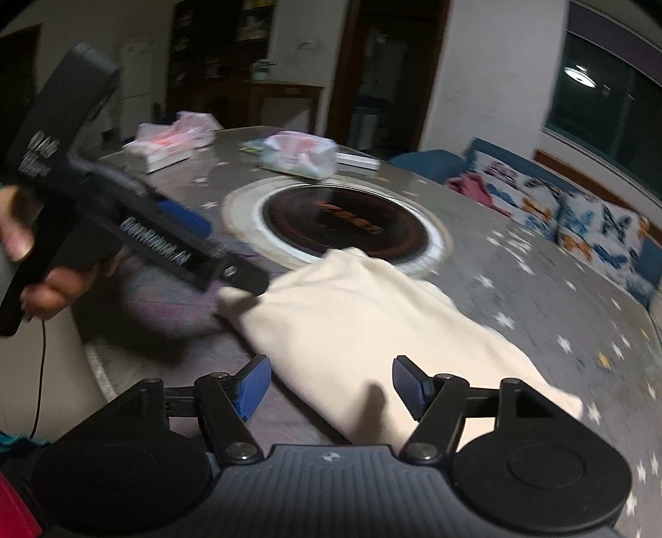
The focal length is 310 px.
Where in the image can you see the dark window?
(579, 75)

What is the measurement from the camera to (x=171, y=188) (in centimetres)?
42.4

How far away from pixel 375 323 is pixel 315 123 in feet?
8.61

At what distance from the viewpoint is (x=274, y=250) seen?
0.33 meters

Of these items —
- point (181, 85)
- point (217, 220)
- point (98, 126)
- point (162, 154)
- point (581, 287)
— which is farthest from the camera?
point (181, 85)

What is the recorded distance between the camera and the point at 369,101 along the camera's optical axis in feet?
9.46

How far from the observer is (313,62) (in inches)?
84.04

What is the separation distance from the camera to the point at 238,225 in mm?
357

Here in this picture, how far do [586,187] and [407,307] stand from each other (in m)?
2.22

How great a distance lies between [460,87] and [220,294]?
215.5cm

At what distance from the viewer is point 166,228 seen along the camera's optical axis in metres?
0.13

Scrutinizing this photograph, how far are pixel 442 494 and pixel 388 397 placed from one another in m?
0.14

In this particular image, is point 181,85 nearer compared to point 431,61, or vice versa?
point 431,61

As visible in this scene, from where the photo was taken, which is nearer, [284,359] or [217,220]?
[284,359]

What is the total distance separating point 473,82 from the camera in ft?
5.08

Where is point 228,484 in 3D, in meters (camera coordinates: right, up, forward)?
(-0.018, -0.036, 0.044)

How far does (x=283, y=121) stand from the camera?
251.8 cm

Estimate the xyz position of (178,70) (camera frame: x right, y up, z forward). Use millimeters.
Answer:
(-2117, 2984, 3090)
